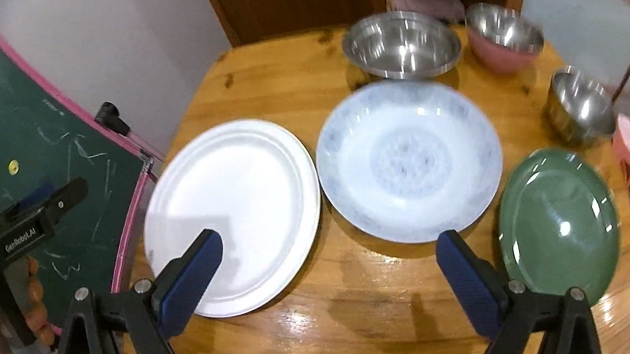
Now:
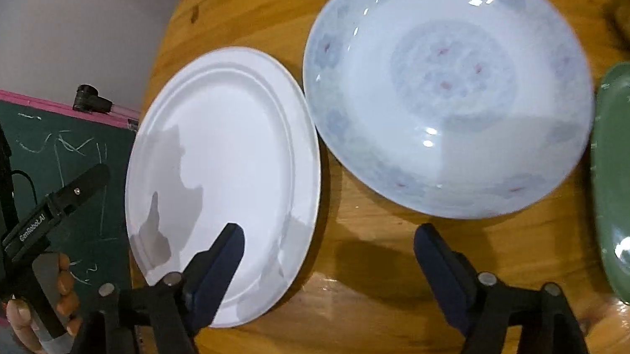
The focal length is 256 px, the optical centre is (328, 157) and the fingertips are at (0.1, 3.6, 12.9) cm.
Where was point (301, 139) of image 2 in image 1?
[309, 192]
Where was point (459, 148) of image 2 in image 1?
[406, 207]
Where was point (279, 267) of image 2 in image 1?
[278, 275]
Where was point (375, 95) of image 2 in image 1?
[359, 171]
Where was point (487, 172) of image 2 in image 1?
[422, 222]
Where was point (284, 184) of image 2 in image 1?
[291, 221]
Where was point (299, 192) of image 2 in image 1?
[303, 226]
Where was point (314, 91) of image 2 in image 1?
[321, 165]
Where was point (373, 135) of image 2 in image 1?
[354, 195]
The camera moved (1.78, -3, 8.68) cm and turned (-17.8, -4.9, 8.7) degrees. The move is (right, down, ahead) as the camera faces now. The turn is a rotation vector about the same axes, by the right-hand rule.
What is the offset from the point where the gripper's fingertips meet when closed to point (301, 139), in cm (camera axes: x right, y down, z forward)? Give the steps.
Match in image 1: (309, 192)
Lens distortion: small
With the camera's turn undone = (309, 192) rotated by (17.8, 4.9, -8.7) degrees = (330, 113)
Disparity in x = 330 - 301 = 29 px
Pixels from centre = 330 - 328 = 2 px
Depth = (focal length · move right - pixels from centre · move ahead) / disparity = (256 · 1.78 - 2 · 8.68) / 29 = (455.68 - 17.36) / 29 = 438.32 / 29 = 15.1 cm
Right of the camera = (x - centre x) · depth / focal length = (301 - 328) · 15.1 / 256 = -1.6 cm
Down from the camera = (y - centre y) · depth / focal length = (139 - 157) · 15.1 / 256 = -1.1 cm
From the fingertips = (right, down, depth) - fingertips = (-1.6, -1.1, 15.1) - (0.1, 3.6, 12.9) = (-1.7, -4.7, 2.2) cm
Would the fingertips close on that exact spot? no
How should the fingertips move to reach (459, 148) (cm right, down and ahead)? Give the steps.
Match in image 1: (406, 207)
Lens distortion: too large to triangulate
Depth by eye ≈ 13.0 cm
Right of the camera ≈ 7.4 cm
Down from the camera ≈ -0.5 cm
From the fingertips = (right, down, depth) - fingertips = (7.4, -0.5, 13.0) - (0.1, 3.6, 12.9) = (7.3, -4.1, 0.1) cm
Would the fingertips close on that exact spot? no
